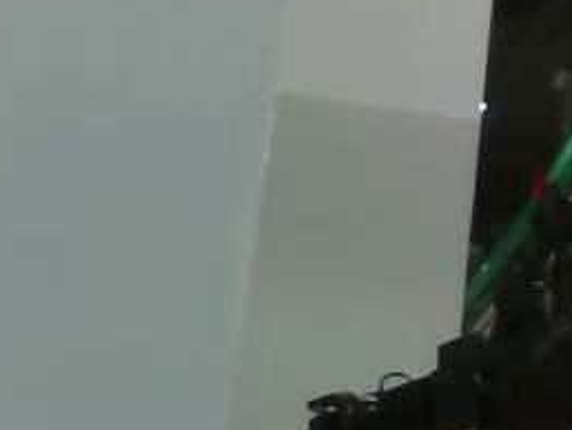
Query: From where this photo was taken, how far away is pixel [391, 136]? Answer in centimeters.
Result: about 216.8 cm
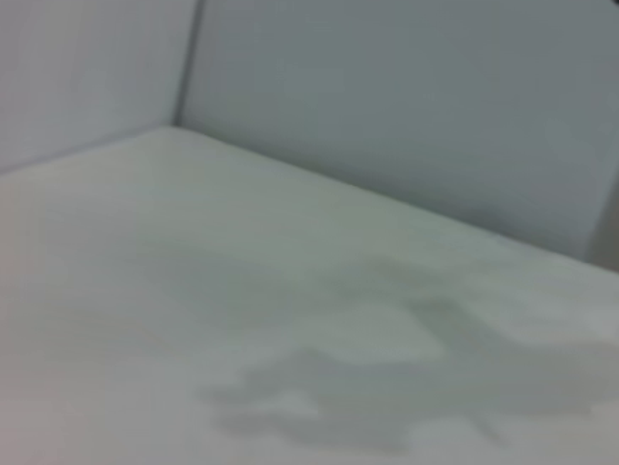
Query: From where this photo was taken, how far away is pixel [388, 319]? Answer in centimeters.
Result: about 52.5 cm
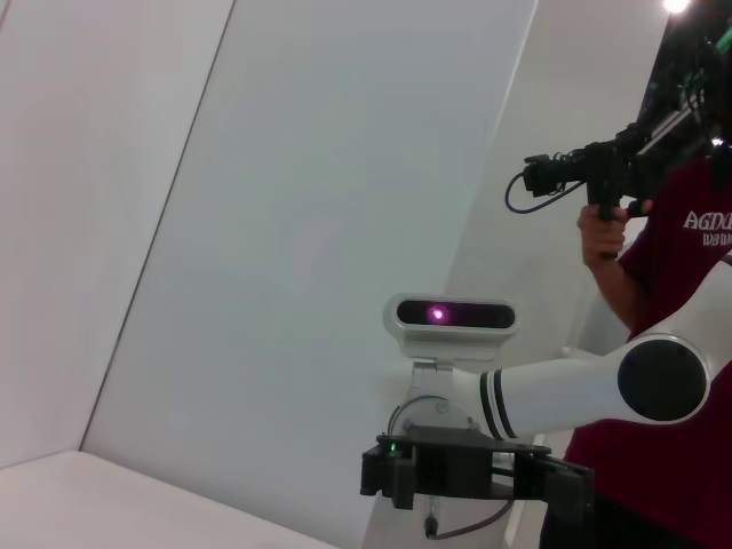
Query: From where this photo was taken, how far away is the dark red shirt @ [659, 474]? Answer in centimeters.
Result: about 105.2 cm
